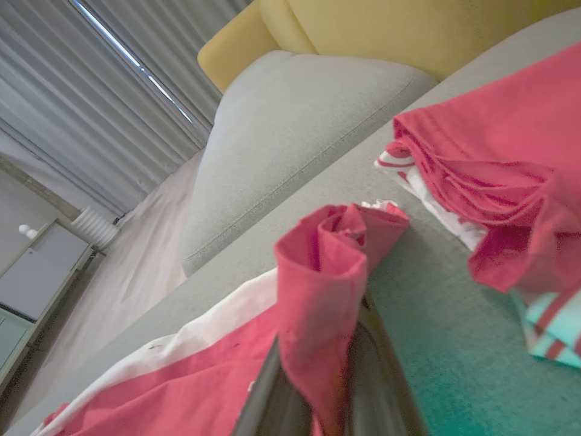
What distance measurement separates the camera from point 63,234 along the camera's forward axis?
8.664ft

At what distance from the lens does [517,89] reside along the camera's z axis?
0.142 metres

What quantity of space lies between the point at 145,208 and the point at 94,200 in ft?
2.879

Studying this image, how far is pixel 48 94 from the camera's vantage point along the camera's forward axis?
3219mm

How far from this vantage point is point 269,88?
99.3cm

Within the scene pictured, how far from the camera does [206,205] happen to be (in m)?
0.578

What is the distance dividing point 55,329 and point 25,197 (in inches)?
54.48

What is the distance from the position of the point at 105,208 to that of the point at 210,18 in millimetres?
2379

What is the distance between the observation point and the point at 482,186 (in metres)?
0.117

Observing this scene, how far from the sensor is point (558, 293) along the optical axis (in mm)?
88

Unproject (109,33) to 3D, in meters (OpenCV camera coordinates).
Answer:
(-1.673, -1.709, 3.055)

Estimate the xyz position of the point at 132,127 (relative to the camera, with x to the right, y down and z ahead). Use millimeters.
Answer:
(-1660, -949, 3443)

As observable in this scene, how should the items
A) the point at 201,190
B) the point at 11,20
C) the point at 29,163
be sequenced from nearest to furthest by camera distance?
the point at 201,190, the point at 11,20, the point at 29,163

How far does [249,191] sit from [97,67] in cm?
348.4

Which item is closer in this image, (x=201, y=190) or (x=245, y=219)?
(x=245, y=219)

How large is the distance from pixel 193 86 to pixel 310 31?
7.990ft

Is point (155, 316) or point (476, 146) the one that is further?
point (155, 316)

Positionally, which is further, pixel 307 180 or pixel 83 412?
pixel 307 180

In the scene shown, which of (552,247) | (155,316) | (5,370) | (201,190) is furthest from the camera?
(5,370)

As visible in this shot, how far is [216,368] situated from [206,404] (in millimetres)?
17

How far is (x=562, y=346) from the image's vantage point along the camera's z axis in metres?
0.084

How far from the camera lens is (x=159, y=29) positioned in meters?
3.079

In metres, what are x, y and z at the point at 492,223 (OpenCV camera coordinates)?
(0.078, 0.002, 0.107)
